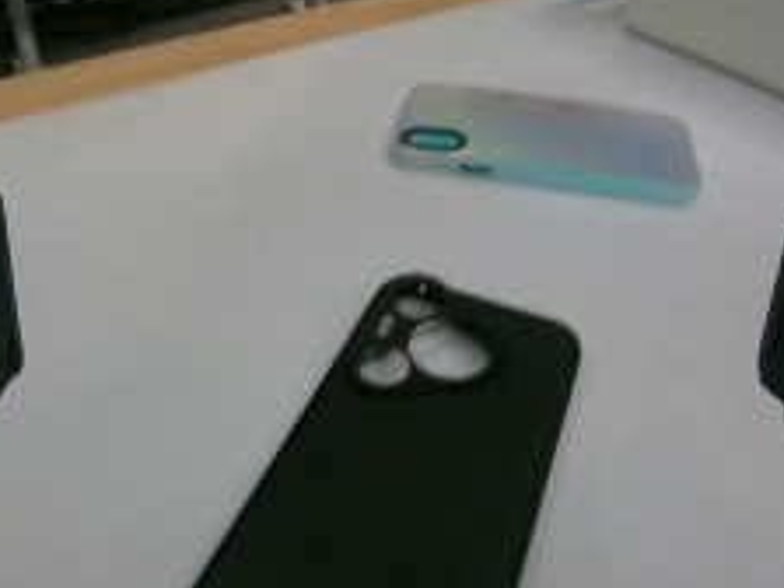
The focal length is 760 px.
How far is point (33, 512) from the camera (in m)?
0.23
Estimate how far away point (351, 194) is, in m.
0.36
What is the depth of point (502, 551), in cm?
20.7
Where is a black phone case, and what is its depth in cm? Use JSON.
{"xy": [383, 526], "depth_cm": 21.2}
